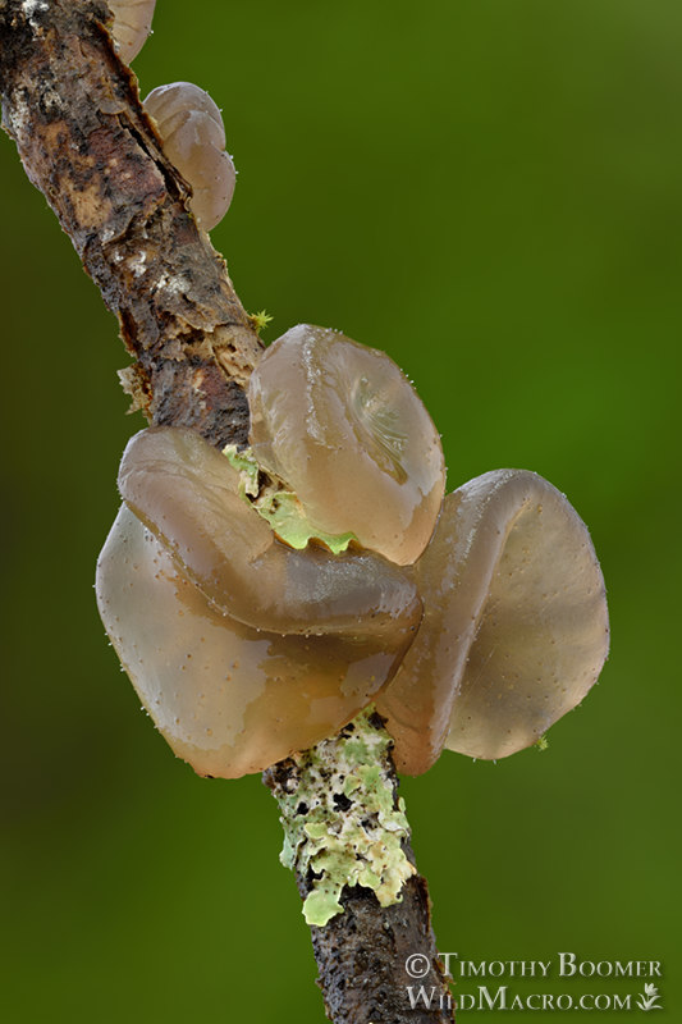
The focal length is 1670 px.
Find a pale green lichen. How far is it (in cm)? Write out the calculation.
Pixel: (346, 821)
Edge pixels: (338, 913), (361, 713)
Size in pixels = √((361 - 338)² + (913 - 713)²) = 201 px
Real size ≈ 1.1 cm
Distance = focal length · real size / size in pixels = 1670 · 1.1 / 201 = 9.1 cm
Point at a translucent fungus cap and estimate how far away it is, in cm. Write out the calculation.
Pixel: (224, 664)
Edge pixels: (96, 588), (337, 728)
Size in pixels = √((337 - 96)² + (728 - 588)²) = 279 px
Real size ≈ 1.6 cm
Distance = focal length · real size / size in pixels = 1670 · 1.6 / 279 = 9.6 cm
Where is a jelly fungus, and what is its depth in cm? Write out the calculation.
Pixel: (239, 615)
Edge pixels: (119, 474), (342, 725)
Size in pixels = √((342 - 119)² + (725 - 474)²) = 336 px
Real size ≈ 1.9 cm
Distance = focal length · real size / size in pixels = 1670 · 1.9 / 336 = 9.4 cm
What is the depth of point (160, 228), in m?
0.103
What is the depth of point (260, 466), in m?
0.094
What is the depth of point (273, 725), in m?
0.092
